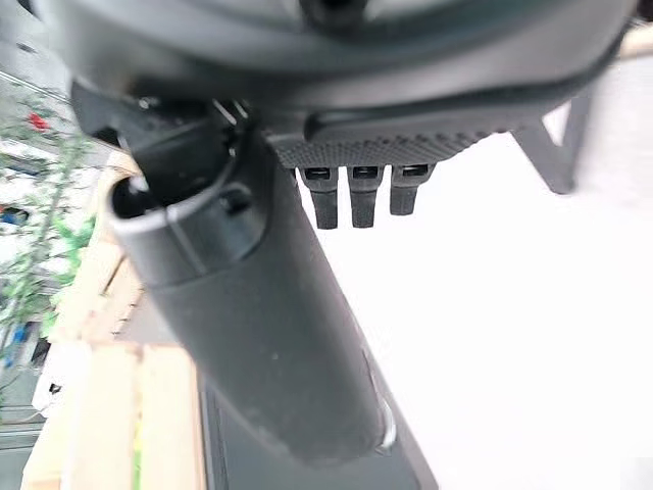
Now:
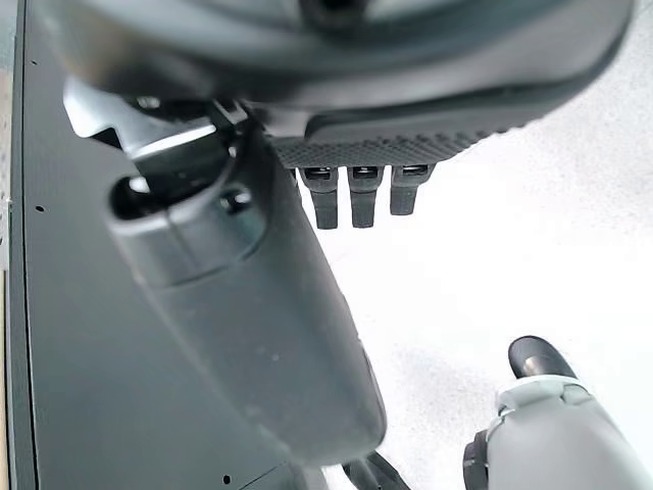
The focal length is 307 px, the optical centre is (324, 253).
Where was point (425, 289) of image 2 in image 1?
[606, 361]
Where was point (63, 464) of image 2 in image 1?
out of view
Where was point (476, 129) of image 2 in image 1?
on the gripper
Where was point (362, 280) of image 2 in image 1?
[515, 347]
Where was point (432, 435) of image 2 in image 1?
out of view
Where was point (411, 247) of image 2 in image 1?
[577, 310]
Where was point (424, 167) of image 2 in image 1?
on the gripper
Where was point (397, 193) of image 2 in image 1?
on the gripper
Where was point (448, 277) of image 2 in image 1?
[636, 347]
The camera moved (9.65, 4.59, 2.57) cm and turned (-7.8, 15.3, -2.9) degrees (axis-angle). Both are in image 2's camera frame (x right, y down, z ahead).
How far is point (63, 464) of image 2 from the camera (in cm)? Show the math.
Same point in image 1: out of view, so can't triangulate
Estimated depth ≈ 31.5 cm
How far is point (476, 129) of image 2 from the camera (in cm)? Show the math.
Same point in image 1: it moves with the camera, so can't triangulate
Estimated depth ≈ 6.1 cm
